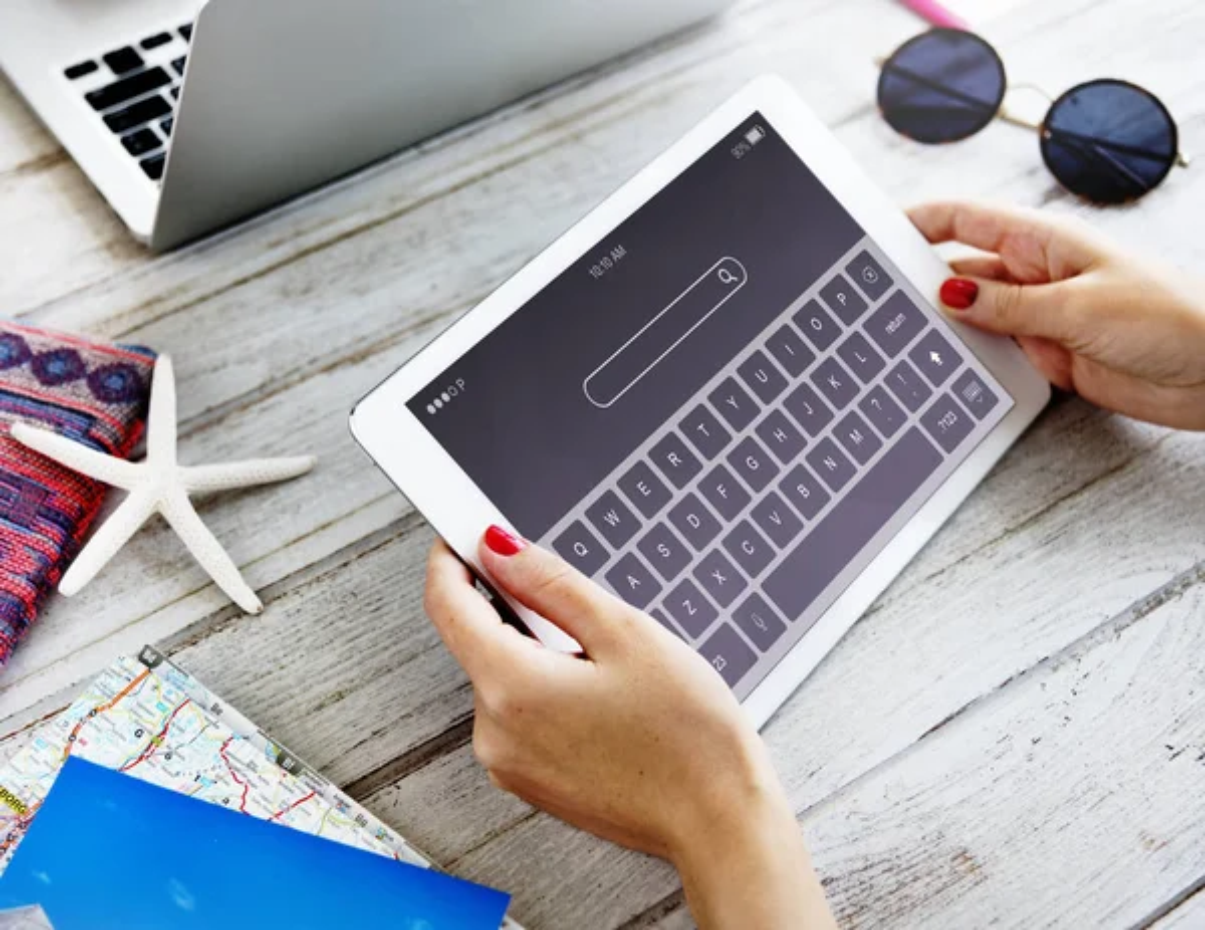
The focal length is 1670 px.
<question>Checking: how far is the starfish from my camera right now?</question>
<answer>About 618 mm.</answer>
<question>how far away is the sunglasses from the camera in this shot</question>
<answer>About 727 mm.</answer>
<question>what is distance of the dark sunglasses lens at (1109, 141) to the camera</question>
<answer>About 722 mm.</answer>
<question>The tablet — depth?</question>
<answer>About 613 mm.</answer>
<question>From this vantage point, how far off is the point at (991, 601)?</question>
<answer>About 637 mm.</answer>
<question>How far from the dark sunglasses lens at (1109, 141) is the sunglasses at (1071, 133)?</question>
<answer>About 16 mm.</answer>
<question>What depth would a depth sensor at the camera report for the point at (262, 288)?</question>
<answer>About 682 mm.</answer>
<question>camera to the point at (1101, 527) distance pls</question>
<answer>About 653 mm.</answer>
